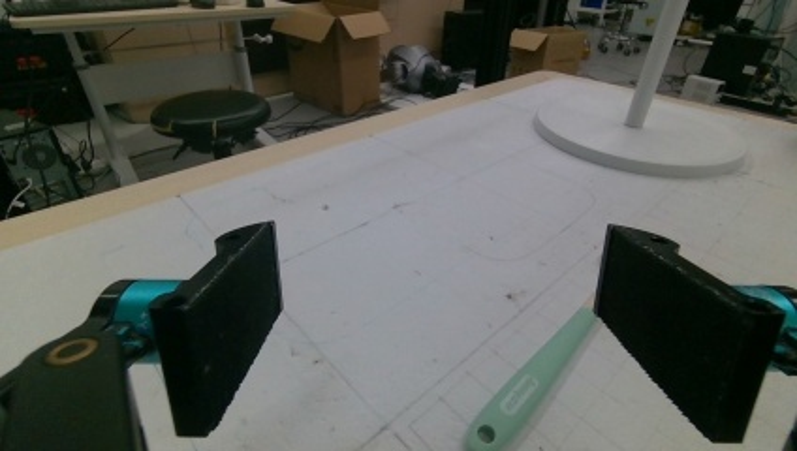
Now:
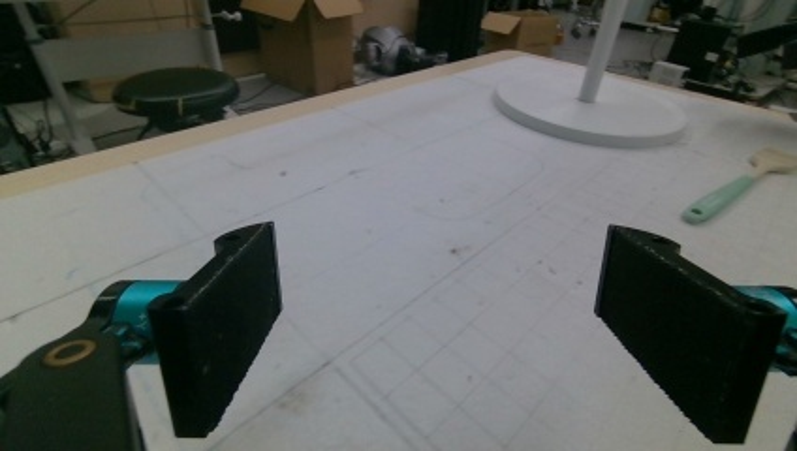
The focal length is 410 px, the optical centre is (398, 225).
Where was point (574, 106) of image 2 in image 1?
[621, 132]
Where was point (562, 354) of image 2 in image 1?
[642, 422]
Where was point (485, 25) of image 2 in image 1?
[512, 42]
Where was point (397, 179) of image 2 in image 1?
[442, 214]
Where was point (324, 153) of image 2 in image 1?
[365, 184]
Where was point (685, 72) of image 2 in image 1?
[720, 86]
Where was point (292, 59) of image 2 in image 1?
[320, 78]
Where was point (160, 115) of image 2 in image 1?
[195, 137]
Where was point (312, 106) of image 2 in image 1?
[350, 134]
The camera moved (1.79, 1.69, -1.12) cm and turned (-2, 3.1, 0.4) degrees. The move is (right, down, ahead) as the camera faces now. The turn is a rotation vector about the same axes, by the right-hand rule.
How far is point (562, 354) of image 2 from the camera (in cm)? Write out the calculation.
In image 1: (642, 422)
Lens distortion: small
Corrected for the turn = (642, 422) rotated by (2, -3.1, -0.4) degrees = (611, 398)
Shift in x = 611 - 562 = 49 px
Pixels from centre = 611 - 398 = 213 px
Depth = (focal length · move right - pixels from centre · move ahead) / shift = (410 · 1.79 - 213 · (-1.12)) / 49 = (733.9 - (-238.56)) / 49 = 972.46 / 49 = 19.8 cm
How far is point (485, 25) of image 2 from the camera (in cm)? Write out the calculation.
In image 1: (512, 42)
Lens distortion: small
Corrected for the turn = (512, 42) rotated by (2, -3.1, -0.4) degrees = (489, 26)
Shift in x = 489 - 485 = 4 px, too small to triangulate
Estimated depth ≈ 261.2 cm
